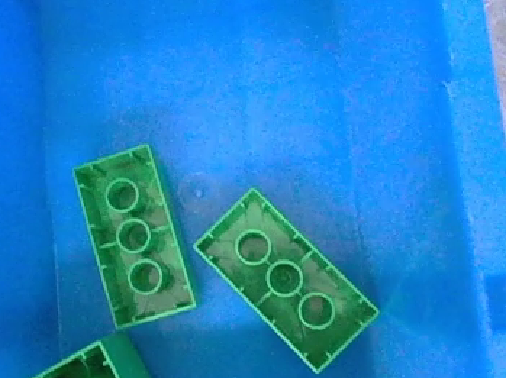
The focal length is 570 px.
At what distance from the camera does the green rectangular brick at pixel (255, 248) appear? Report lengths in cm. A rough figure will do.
21 centimetres

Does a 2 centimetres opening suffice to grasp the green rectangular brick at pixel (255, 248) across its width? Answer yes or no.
no

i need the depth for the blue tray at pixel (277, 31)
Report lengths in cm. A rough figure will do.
23 centimetres

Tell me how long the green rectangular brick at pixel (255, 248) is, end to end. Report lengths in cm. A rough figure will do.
6 centimetres

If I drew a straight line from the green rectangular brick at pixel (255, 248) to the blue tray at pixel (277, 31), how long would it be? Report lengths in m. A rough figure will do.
0.09 metres

